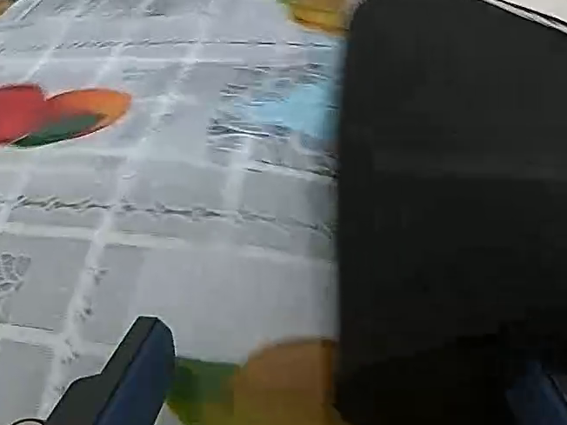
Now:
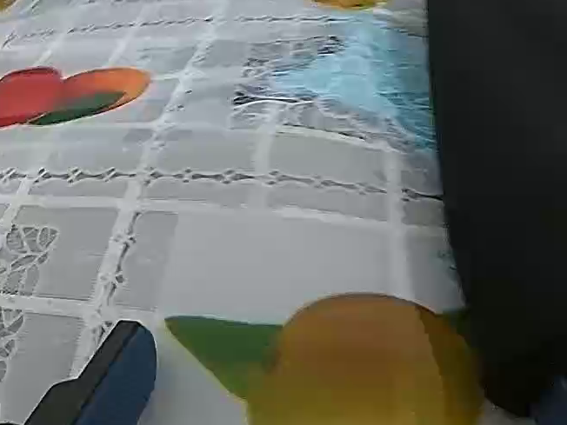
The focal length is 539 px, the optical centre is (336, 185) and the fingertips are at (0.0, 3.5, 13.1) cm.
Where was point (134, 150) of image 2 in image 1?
[110, 180]
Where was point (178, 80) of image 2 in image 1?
[158, 104]
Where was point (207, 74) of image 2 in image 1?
[187, 99]
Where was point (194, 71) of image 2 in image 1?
[175, 96]
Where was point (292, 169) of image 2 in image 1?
[261, 207]
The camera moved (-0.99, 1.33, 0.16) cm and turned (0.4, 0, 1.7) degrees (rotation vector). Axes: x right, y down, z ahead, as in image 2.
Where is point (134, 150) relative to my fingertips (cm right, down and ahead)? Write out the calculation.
In image 1: (110, 180)
Lens distortion: noticeable, but triangulation still works here
Corrected for the turn = (110, 180) rotated by (-0.4, 0, -1.7) degrees = (110, 190)
Disparity in y = 190 − 150 = 40 px
Pixels from centre = 190 − 185 = 5 px
Depth = (focal length × move down − pixels from centre × move ahead) / disparity = (539 × 1.33 − 5 × 0.16) / 40 = (716.87 − 0.8) / 40 = 716.07 / 40 = 17.9 cm
Right of the camera ≈ -7.1 cm
Down from the camera ≈ -1.2 cm
Offset = (right, down, depth) − fingertips = (-7.1, -1.2, 17.9) − (0.0, 3.5, 13.1) = (-7.1, -4.7, 4.8) cm
Between the fingers? no
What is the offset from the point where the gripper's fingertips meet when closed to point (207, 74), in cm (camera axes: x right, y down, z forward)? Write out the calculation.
In image 1: (187, 99)
Lens distortion: small
Corrected for the turn = (187, 99) rotated by (-0.4, 0, -1.7) degrees = (185, 107)
Disparity in y = 107 − 74 = 33 px
Pixels from centre = 107 − 185 = -78 px
Depth = (focal length × move down − pixels from centre × move ahead) / disparity = (539 × 1.33 − (-78) × 0.16) / 33 = (716.87 − (-12.48)) / 33 = 729.35 / 33 = 22.1 cm
Right of the camera ≈ -5.5 cm
Down from the camera ≈ -4.7 cm
Offset = (right, down, depth) − fingertips = (-5.5, -4.7, 22.1) − (0.0, 3.5, 13.1) = (-5.5, -8.2, 9.0) cm
Between the fingers? no
